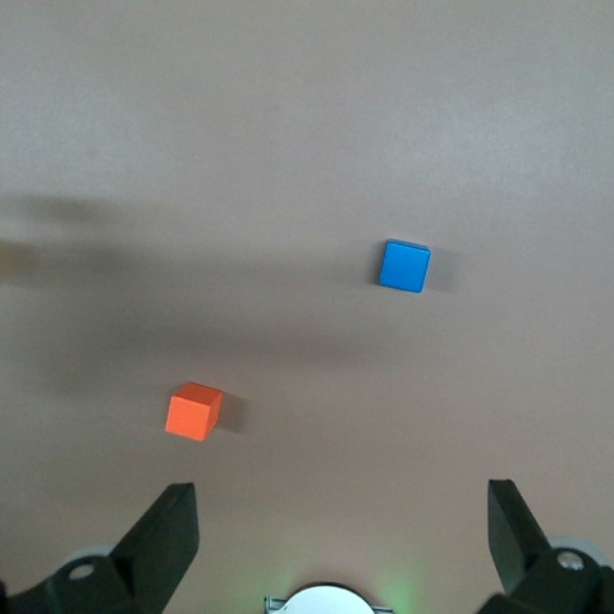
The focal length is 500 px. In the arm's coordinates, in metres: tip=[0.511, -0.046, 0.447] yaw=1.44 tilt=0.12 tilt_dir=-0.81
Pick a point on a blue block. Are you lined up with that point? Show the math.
Blue block: pixel (404, 267)
Spot straight below the gripper: (389, 287)
Error right in the image: about 0.017 m
Error up in the image: about 0.021 m
Image right, in the arm's axes = (cos(yaw), sin(yaw)) = (cos(1.44), sin(1.44)) = (0.130, 0.991)
Image up, in the arm's axes = (-sin(yaw), cos(yaw)) = (-0.991, 0.130)
Move = error right * image right + error up * image up = 0.017 * (0.130, 0.991) + 0.021 * (-0.991, 0.130) = (-0.019, 0.020) m
New position = tip + move = (0.511, -0.046) + (-0.019, 0.020) = (0.492, -0.026) m
Distance to move = sqrt((-0.019)^2 + 0.020^2) = 0.028 m
Lined up (within 0.02 m)? 0.028 >= 0.02, so no
